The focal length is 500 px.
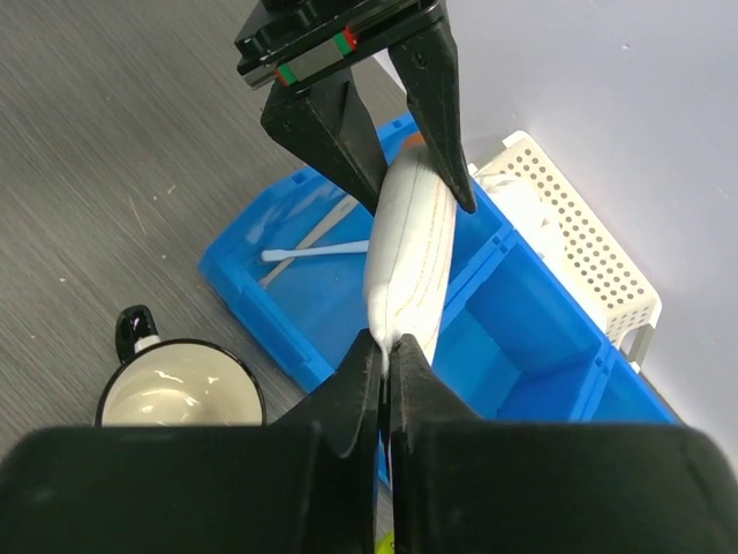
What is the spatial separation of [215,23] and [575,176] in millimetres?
468

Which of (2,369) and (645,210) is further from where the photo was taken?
(645,210)

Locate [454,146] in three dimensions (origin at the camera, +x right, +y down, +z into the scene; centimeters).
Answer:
(3.4, -5.1, 19.5)

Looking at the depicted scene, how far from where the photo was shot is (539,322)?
50.8 cm

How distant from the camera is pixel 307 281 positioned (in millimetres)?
470

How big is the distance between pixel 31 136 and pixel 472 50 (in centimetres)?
49.2

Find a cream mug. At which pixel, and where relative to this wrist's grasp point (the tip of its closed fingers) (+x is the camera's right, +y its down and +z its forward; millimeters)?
[182,399], offset (-116, 54, 155)

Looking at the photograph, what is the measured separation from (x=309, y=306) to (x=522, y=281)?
21.3 centimetres

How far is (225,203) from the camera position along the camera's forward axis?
1.528 feet

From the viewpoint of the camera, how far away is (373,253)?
17.1cm

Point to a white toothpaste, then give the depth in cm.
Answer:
(407, 241), 16.8 cm

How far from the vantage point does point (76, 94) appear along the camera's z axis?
1.442 ft

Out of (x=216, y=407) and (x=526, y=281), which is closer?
(x=216, y=407)

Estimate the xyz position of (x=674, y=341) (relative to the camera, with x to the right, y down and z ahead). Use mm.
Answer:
(423, 89, 665)

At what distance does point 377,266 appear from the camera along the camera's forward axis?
0.162m

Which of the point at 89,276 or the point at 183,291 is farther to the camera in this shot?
the point at 183,291

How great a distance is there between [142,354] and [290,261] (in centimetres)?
20.2

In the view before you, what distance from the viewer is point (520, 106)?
0.631 meters

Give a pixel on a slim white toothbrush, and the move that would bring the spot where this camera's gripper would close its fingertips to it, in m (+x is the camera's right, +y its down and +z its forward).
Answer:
(308,252), offset (-0.060, -0.043, 0.320)

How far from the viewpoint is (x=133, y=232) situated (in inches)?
16.16
